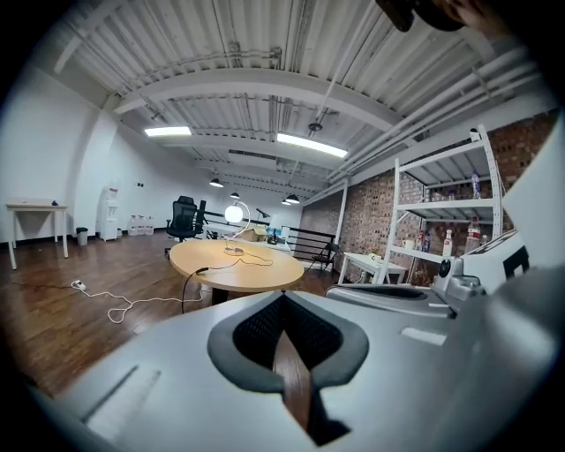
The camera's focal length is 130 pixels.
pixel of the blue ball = Blue ball not visible
